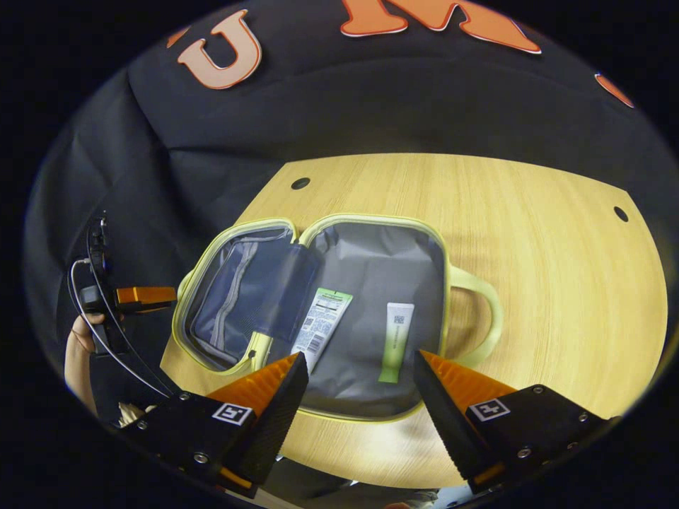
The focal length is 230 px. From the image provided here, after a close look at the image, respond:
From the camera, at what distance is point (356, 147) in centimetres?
54.0

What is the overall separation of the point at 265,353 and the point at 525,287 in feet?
1.239

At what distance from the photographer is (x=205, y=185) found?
2.272 ft

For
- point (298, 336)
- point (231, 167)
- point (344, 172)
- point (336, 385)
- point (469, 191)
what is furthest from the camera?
point (231, 167)

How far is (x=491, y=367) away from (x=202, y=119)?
0.903 m

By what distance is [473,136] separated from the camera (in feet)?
1.267

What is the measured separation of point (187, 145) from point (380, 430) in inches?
36.62

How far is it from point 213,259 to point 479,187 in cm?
56.6

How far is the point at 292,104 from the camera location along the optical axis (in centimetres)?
42.5

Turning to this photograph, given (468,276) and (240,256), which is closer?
(468,276)

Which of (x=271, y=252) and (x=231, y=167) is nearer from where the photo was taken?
(x=271, y=252)

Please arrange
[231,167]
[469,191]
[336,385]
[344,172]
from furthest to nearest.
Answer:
[231,167]
[344,172]
[469,191]
[336,385]

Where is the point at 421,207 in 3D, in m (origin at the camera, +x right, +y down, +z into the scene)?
(0.156, -0.103, 0.407)

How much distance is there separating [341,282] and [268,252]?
0.147 meters

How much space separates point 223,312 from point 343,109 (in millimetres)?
528

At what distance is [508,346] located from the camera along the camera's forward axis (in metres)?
0.220

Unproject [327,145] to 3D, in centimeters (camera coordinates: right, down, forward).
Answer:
(-3.8, -33.6, 55.5)

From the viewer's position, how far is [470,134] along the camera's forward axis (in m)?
0.384

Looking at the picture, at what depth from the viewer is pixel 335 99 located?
39.3 cm

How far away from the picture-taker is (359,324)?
11.45 inches

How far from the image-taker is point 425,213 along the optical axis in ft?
1.299

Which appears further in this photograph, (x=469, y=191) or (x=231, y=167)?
(x=231, y=167)

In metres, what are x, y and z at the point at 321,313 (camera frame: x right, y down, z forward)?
(-0.025, 0.091, 0.301)
